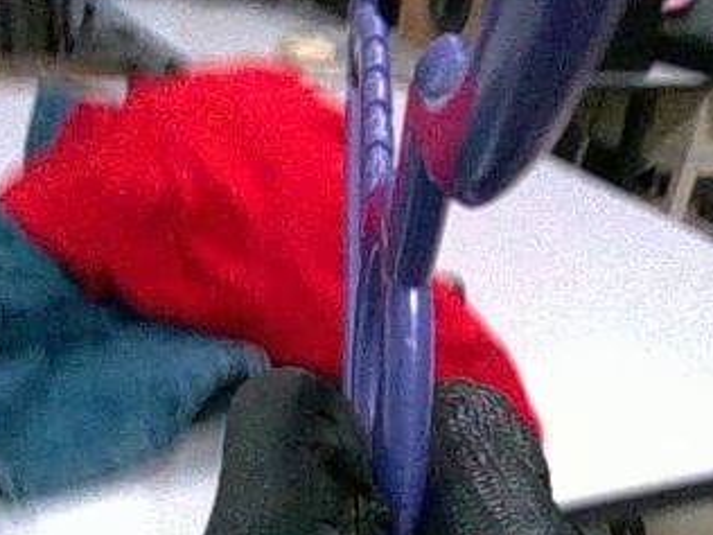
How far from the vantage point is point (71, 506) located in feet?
1.010

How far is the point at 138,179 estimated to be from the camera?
0.404 m

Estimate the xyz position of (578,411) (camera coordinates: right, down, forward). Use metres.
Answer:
(0.100, 0.066, 0.415)

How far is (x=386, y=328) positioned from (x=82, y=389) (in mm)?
300

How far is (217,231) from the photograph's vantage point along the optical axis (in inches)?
15.18

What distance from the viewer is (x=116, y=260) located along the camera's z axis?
0.397 meters

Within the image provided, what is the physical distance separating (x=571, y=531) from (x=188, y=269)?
0.328m

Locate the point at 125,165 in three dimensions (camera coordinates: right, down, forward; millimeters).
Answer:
(-105, -45, 411)

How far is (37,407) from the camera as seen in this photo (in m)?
0.346

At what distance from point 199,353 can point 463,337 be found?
0.109 m

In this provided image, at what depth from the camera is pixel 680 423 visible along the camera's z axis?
1.373ft

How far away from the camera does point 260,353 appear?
35.7cm

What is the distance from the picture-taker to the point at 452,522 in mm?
69

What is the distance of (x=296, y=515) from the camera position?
6.5 centimetres

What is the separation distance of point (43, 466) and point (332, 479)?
0.274 metres

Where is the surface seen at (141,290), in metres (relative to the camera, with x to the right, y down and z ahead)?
(-0.094, 0.010, 0.392)
